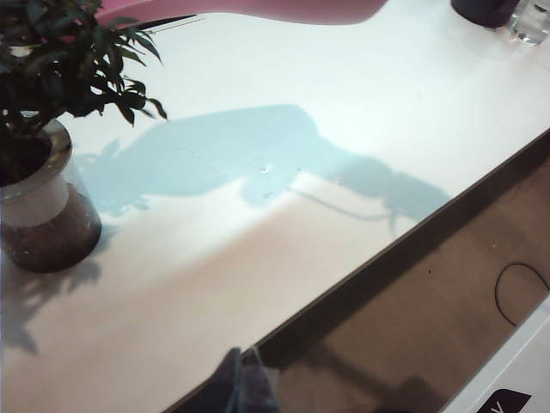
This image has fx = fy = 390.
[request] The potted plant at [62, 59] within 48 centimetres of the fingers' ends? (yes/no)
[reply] Yes
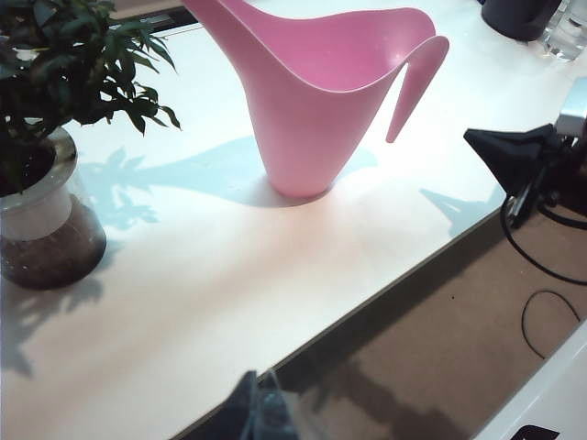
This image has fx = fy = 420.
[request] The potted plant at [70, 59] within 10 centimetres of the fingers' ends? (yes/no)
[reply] No
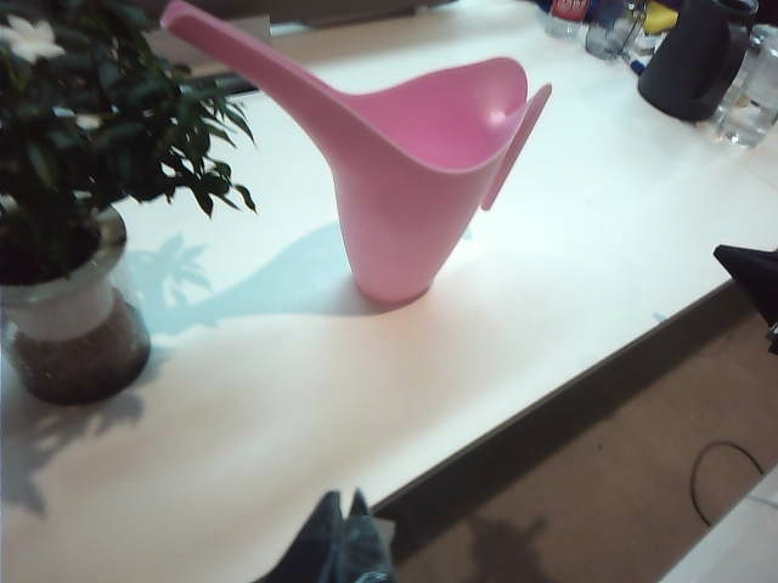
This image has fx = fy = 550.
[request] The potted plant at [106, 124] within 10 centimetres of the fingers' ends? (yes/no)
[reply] No
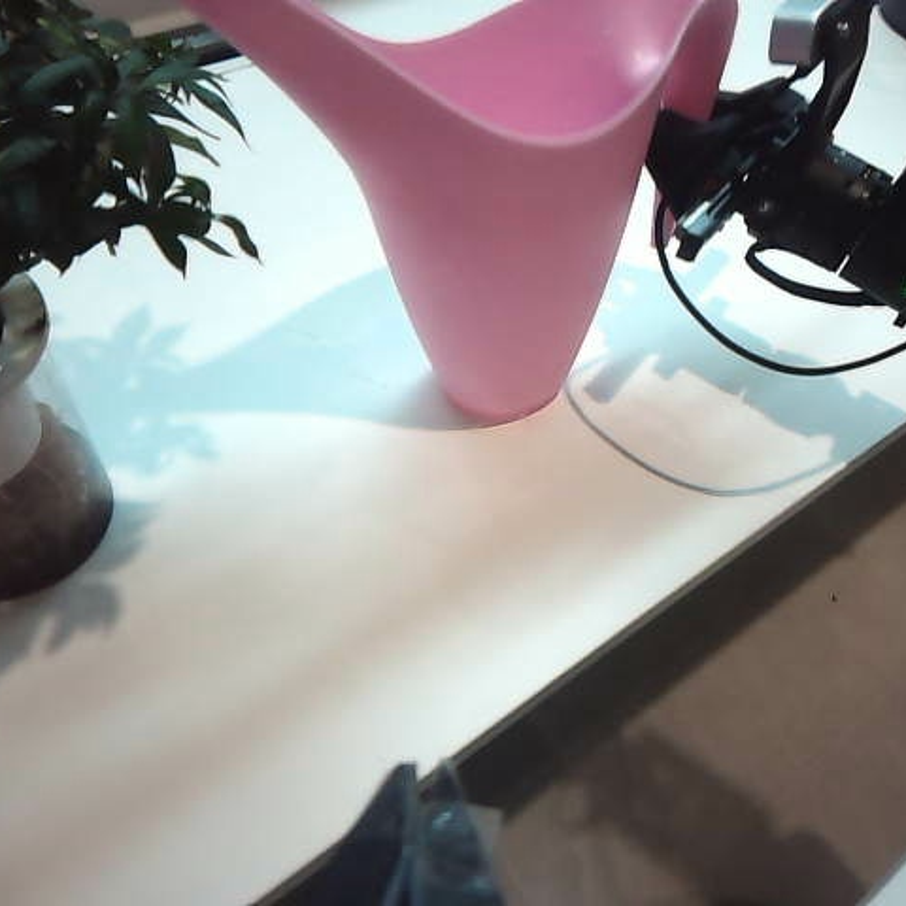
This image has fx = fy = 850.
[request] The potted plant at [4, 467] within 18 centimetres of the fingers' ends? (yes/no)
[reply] No
